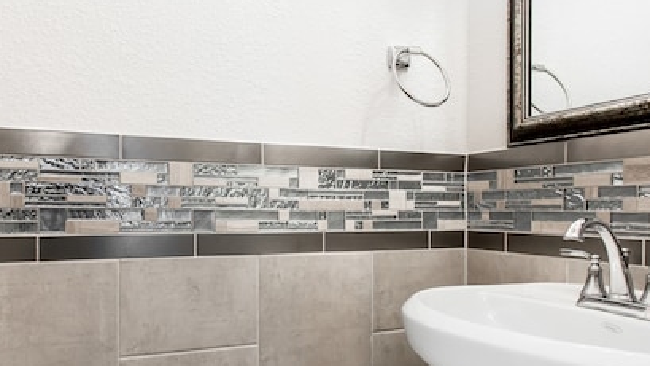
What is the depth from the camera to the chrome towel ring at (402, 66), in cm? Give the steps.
Opposite edges: (401, 45), (436, 108)
Real span across the view ≈ 17.6 cm
Span in pixels = √((436 - 401)² + (108 - 45)²) = 72 px
Focal length ≈ 520 px
Distance from the camera = focal length × real span / span in pixels = 520 × 17.6 / 72 = 127.1 cm
